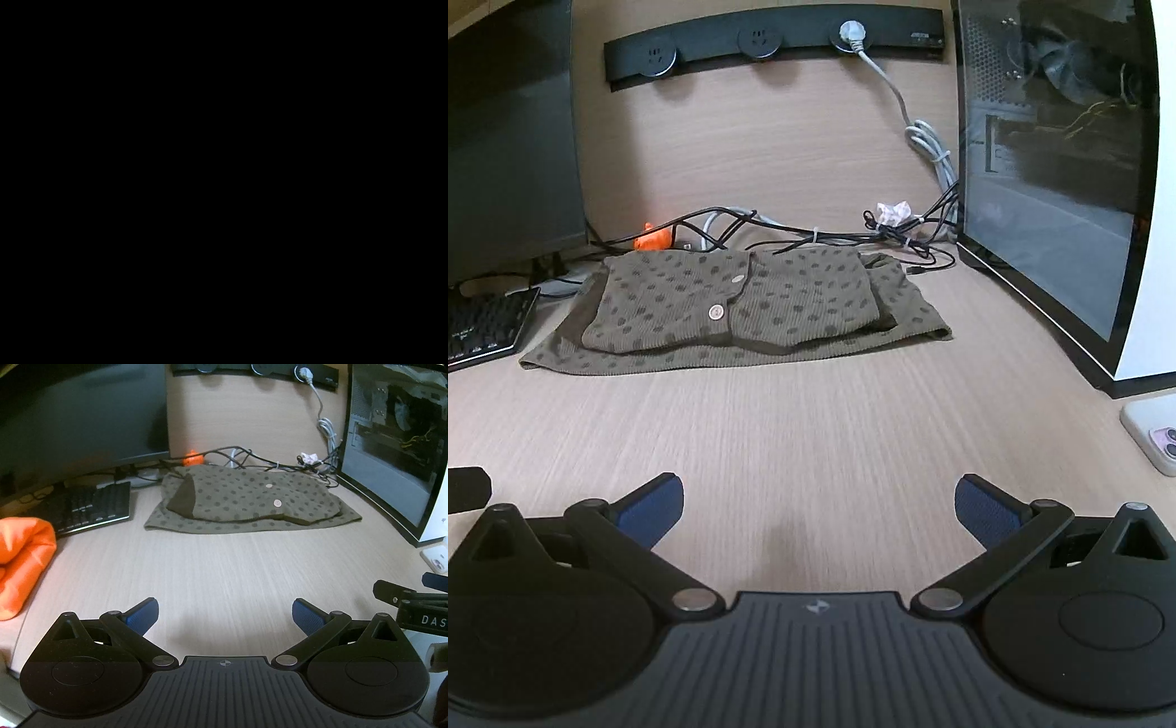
Input: Based on this photo, what's the distance between the tabletop at [224, 565] and the spot at pixel [328, 429]?
Output: 0.54 m
Input: I need to know which is nearer the camera, the spot at pixel [76, 602] or the spot at pixel [187, 382].
Output: The spot at pixel [76, 602]
Input: checking depth order, the tabletop at [224, 565] or the spot at pixel [328, 429] nearer the camera?
Output: The tabletop at [224, 565]
Input: Give the depth of the spot at pixel [184, 612] relative to the camera.
Output: 0.22 m
Input: Find the depth of the spot at pixel [285, 391].
Output: 0.45 m
Input: So how far away from us is the spot at pixel [68, 665] in this picture?
Output: 0.04 m
